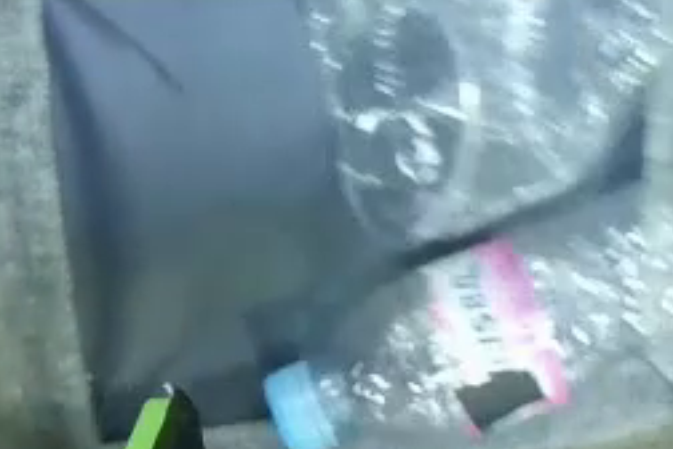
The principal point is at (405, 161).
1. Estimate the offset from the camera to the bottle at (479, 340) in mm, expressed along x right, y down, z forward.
(20, 56, 297)
